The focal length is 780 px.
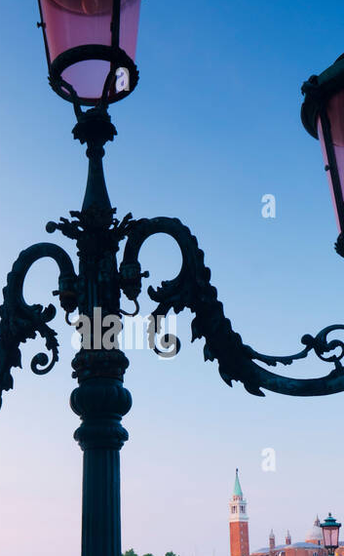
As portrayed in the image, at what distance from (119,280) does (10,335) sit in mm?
466

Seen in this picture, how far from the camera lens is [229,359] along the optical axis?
267 cm

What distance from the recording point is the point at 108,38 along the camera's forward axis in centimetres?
263

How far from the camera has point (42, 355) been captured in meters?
2.76

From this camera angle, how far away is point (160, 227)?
276 centimetres

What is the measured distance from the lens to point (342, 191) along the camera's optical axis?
2.48m

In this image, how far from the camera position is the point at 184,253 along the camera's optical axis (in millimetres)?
2736

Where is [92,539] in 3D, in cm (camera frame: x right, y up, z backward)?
(-25, -83, -241)

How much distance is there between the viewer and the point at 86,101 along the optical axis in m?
2.90

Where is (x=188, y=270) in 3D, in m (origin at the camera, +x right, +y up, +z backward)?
(0.05, 0.02, -2.71)

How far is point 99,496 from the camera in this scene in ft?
8.15

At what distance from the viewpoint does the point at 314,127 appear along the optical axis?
103 inches

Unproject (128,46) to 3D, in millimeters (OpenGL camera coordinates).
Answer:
(-152, 761, -2733)
